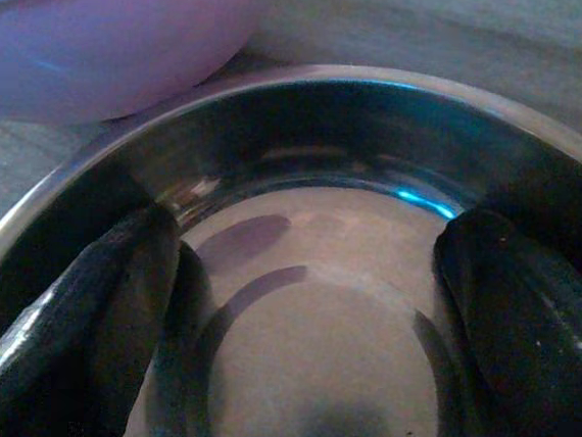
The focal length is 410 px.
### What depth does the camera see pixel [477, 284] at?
About 81mm.

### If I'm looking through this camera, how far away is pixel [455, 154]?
About 95mm.

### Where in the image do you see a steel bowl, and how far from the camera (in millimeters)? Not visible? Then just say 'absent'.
[310, 91], 92mm

